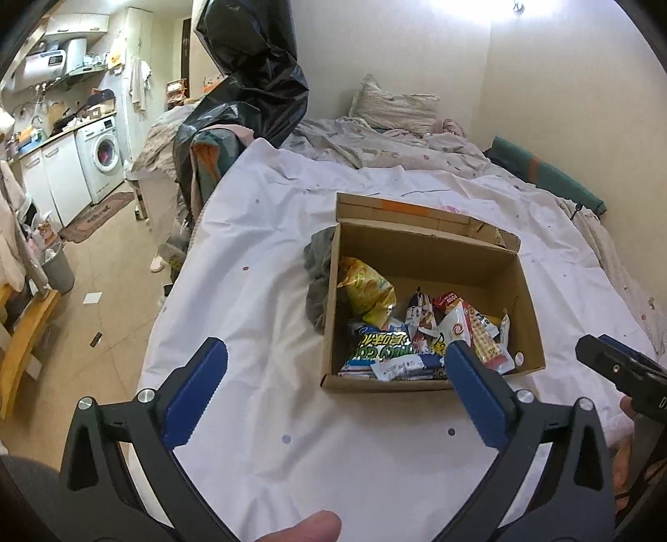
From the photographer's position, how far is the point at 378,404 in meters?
0.273

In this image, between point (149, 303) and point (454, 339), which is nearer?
point (454, 339)

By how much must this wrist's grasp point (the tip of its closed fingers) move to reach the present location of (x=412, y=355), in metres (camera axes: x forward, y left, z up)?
(0.125, -0.083, -0.059)

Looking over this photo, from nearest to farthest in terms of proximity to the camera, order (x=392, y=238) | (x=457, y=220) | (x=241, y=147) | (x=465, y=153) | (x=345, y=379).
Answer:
1. (x=345, y=379)
2. (x=392, y=238)
3. (x=457, y=220)
4. (x=241, y=147)
5. (x=465, y=153)

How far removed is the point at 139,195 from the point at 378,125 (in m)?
1.367

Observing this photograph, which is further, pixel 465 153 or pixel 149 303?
pixel 465 153

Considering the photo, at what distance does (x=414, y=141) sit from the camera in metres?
1.129

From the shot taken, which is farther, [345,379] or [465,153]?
[465,153]

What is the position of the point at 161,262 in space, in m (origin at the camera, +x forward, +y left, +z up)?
(1.088, 0.880, 0.024)

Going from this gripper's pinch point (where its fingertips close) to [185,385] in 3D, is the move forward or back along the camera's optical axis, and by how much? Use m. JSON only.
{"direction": "back", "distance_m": 0.060}

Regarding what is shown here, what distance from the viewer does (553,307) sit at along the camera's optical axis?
382 millimetres

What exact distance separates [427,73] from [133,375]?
7.512 ft

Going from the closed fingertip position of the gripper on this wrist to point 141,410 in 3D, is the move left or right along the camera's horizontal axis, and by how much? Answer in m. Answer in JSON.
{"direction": "left", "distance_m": 0.060}

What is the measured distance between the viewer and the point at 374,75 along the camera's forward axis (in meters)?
1.290

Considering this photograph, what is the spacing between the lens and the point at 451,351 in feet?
0.332

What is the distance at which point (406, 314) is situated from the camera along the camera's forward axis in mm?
358

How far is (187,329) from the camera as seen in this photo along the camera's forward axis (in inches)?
12.34

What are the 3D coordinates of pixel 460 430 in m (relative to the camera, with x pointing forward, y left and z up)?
(0.242, -0.155, -0.201)

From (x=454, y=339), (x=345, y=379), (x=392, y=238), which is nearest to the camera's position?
(x=345, y=379)

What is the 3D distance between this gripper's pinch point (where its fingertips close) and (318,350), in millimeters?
209

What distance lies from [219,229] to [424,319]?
1.190 feet

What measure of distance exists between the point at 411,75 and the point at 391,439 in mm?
1862

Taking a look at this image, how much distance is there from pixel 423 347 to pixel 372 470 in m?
0.162

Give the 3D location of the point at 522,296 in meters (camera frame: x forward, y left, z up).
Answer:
(0.299, -0.271, -0.042)

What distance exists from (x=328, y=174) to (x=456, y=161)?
62.3cm

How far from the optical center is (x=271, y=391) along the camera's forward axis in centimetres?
26.9

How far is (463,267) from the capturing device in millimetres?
362
